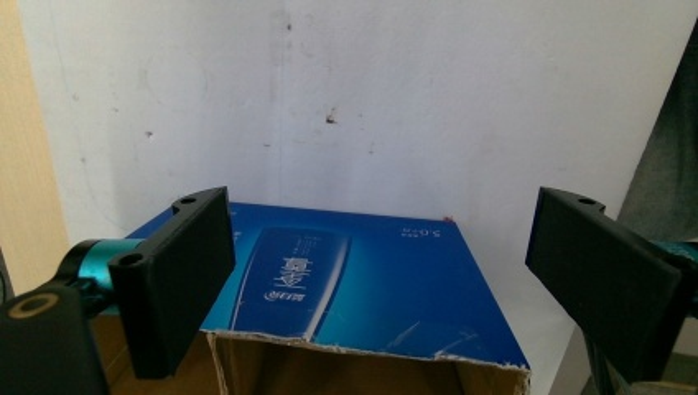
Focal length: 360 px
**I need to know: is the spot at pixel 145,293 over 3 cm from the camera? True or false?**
True.

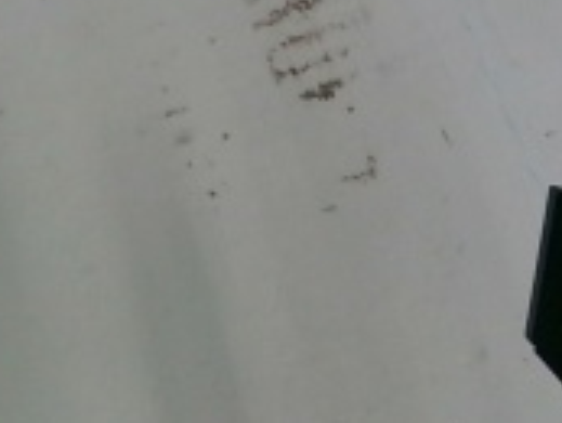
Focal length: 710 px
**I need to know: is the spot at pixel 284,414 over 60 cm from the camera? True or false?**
False.

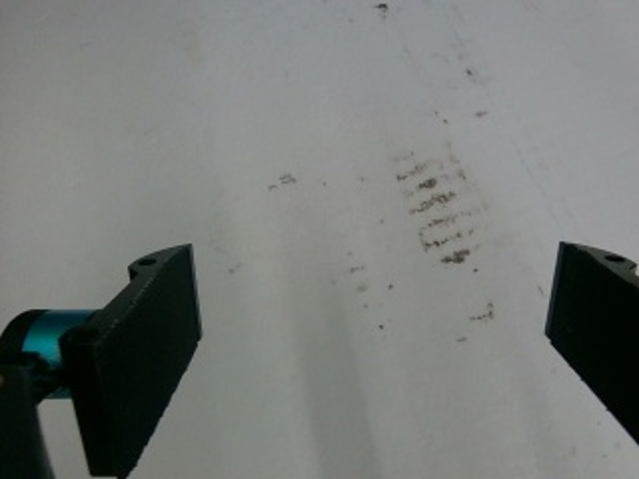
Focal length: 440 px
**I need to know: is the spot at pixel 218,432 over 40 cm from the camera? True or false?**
False.

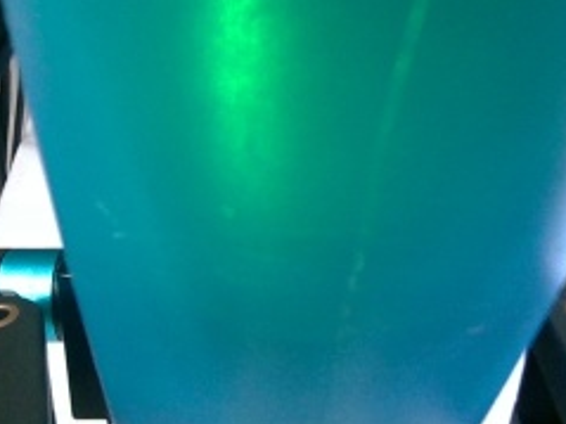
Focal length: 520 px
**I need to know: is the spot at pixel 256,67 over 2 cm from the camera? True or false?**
True.

